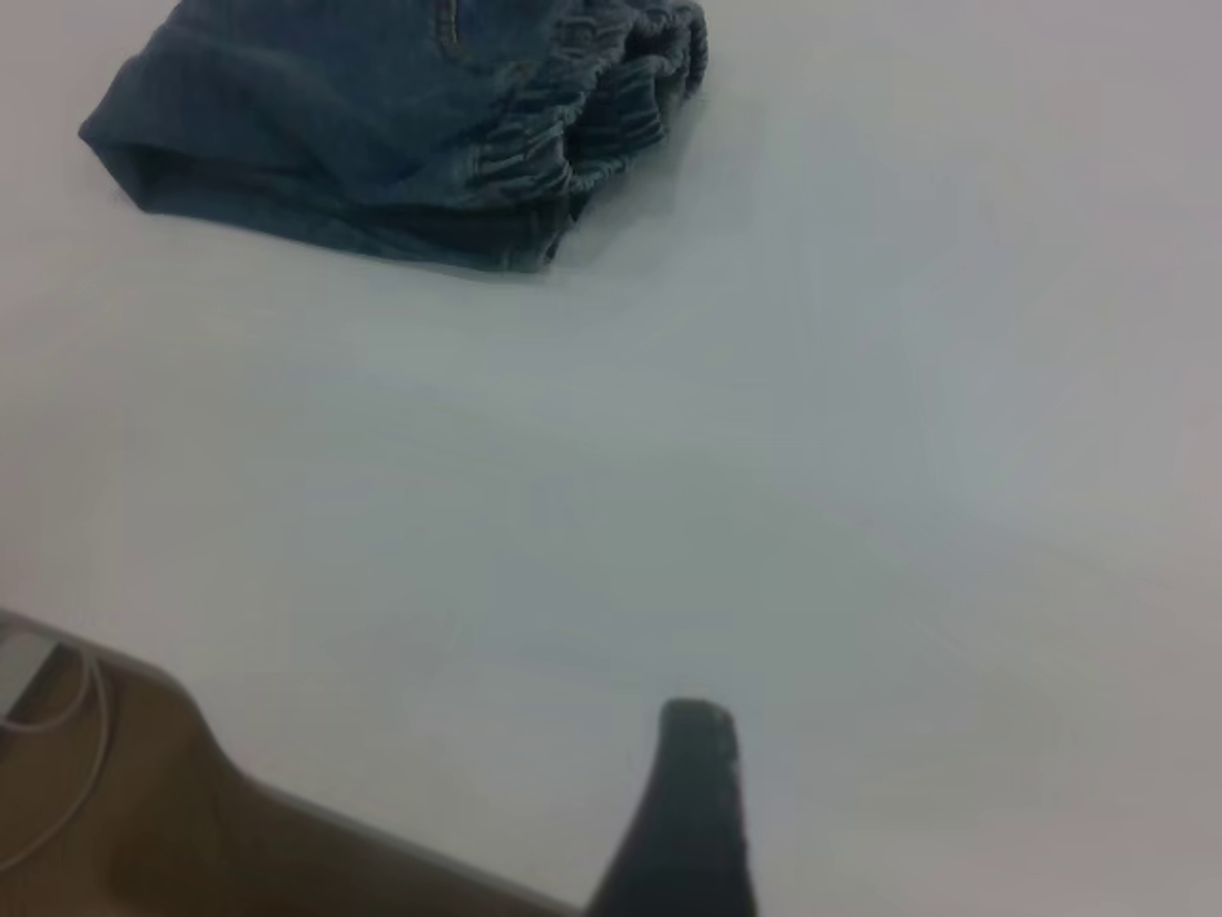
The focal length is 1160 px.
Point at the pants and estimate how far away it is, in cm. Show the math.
Pixel: (382, 115)
Endpoints: (81, 135), (665, 135)
Span in pixels = 665 − 81 = 584 px
True span ≈ 28.0 cm
Depth = focal length × true span / span in pixels = 1160 × 28.0 / 584 = 55.6 cm
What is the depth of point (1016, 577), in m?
0.460
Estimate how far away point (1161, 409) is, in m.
0.503
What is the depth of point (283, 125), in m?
0.551
